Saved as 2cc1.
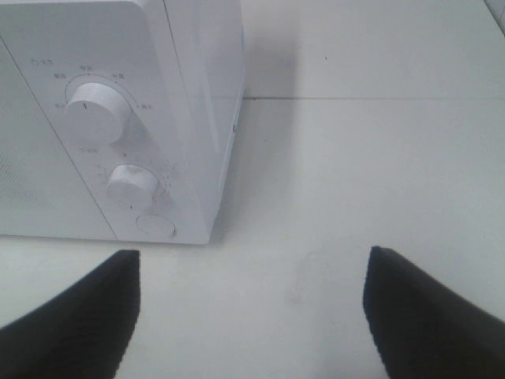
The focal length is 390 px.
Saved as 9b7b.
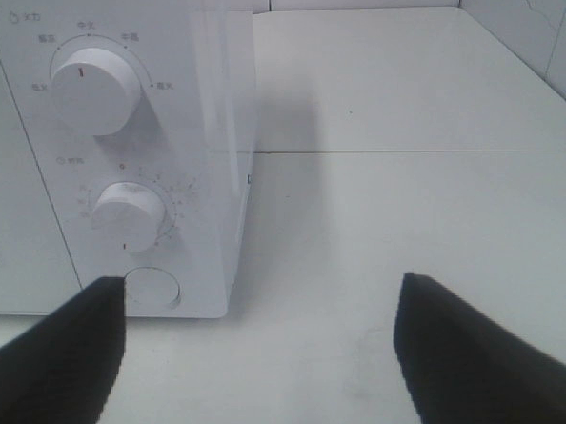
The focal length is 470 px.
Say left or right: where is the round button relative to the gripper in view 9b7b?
left

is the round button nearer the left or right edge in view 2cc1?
left

